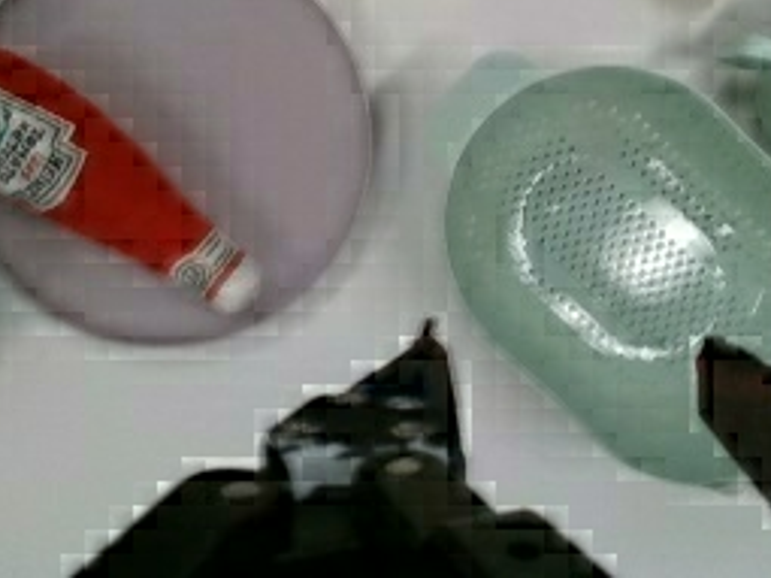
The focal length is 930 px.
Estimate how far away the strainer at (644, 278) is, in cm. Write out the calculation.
Actual span ~ 17.5 cm
Edge pixels: (542, 381), (764, 158)
Span in the image = sqrt((764 - 542)**2 + (381 - 158)**2) = 315 px
Distance = focal length * actual span / span in the image = 930 * 17.5 / 315 = 51.7 cm
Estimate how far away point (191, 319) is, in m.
0.57
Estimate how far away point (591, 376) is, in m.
0.54
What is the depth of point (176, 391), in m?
0.58
